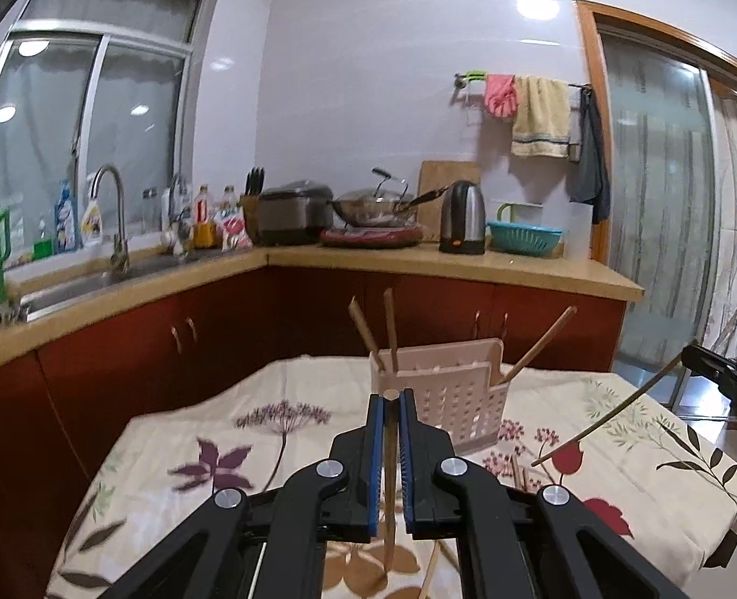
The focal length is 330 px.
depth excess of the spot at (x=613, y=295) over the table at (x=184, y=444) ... 249 mm
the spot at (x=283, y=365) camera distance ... 722 mm
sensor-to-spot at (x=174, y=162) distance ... 1308 mm
